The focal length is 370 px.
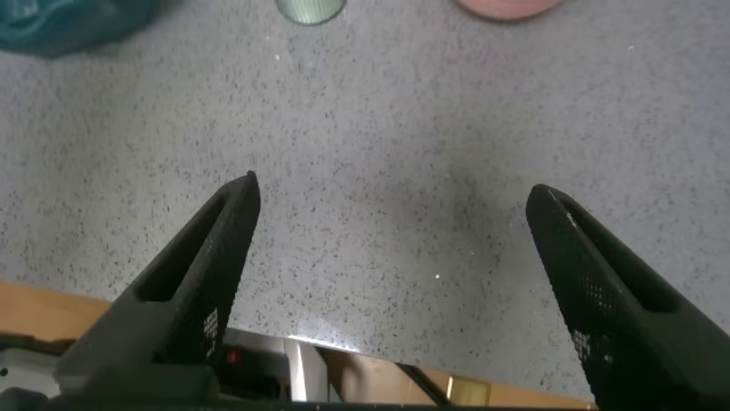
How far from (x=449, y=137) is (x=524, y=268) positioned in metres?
0.131

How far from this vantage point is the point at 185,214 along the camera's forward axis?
33.5 cm

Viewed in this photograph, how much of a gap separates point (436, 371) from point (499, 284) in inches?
3.51

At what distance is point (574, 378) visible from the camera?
0.298m

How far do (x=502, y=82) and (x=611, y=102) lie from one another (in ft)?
0.325

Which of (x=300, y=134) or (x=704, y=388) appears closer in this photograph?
(x=704, y=388)

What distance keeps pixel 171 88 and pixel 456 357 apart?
359 mm

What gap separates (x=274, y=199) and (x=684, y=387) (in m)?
0.305

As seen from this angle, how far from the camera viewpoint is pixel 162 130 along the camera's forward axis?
0.349 metres

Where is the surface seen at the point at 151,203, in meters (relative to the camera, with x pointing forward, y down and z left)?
(0.338, -0.005, 0.194)

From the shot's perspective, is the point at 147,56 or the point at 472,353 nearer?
the point at 472,353

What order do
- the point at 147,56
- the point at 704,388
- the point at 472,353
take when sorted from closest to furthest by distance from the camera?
the point at 704,388, the point at 472,353, the point at 147,56

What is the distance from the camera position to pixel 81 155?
349 millimetres

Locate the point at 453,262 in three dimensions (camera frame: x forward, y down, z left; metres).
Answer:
(0.317, 0.045, -0.078)

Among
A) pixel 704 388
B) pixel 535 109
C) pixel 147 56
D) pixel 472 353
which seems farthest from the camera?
pixel 147 56

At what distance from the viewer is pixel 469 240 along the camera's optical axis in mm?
319

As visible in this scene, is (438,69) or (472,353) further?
(438,69)

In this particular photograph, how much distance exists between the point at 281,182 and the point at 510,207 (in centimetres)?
20.4

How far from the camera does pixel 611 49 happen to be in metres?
0.340

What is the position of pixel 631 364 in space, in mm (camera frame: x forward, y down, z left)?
(75, 32, -55)

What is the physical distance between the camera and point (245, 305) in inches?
12.60

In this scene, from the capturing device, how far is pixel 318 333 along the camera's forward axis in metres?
0.313

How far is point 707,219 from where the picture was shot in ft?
1.024
